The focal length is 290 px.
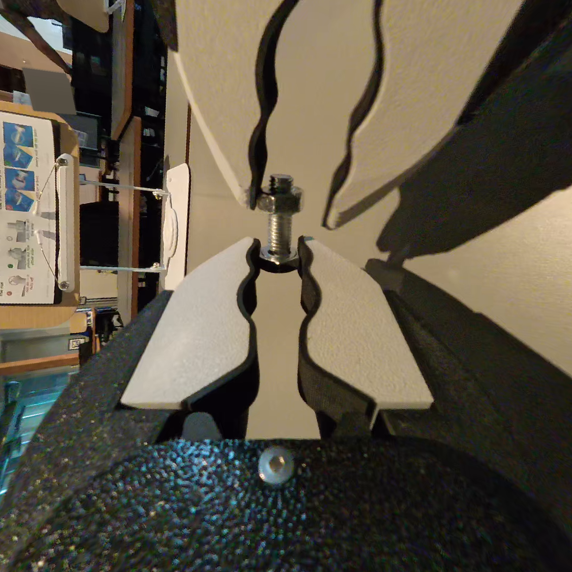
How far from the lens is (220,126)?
0.273 ft

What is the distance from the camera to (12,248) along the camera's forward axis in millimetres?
437

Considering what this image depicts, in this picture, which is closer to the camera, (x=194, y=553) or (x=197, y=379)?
(x=194, y=553)

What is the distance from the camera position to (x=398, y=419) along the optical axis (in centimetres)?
6.4

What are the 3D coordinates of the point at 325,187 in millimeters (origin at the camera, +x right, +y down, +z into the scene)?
(27, -67, 193)

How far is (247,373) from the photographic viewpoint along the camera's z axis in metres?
0.072

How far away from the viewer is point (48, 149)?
422 millimetres

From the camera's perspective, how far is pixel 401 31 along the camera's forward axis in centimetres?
5.9

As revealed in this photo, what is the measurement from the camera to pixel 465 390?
7.0cm

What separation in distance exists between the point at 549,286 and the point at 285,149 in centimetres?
19.1

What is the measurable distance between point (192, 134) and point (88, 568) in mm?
479

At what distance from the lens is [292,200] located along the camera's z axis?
0.344 feet

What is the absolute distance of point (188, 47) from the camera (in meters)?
0.069

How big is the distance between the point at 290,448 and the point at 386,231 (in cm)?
12.9

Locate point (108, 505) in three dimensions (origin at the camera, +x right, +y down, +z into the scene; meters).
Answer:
(-0.027, 0.033, 0.047)

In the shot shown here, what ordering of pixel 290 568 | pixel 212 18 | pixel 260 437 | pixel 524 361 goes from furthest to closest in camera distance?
pixel 260 437, pixel 524 361, pixel 212 18, pixel 290 568

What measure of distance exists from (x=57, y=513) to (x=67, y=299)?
0.541 meters

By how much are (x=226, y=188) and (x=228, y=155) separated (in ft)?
0.828

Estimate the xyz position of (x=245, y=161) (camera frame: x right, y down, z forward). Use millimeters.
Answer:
(-13, -40, 91)

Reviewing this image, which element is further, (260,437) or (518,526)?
(260,437)

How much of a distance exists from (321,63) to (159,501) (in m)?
0.239

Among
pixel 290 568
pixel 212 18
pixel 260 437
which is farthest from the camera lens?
pixel 260 437
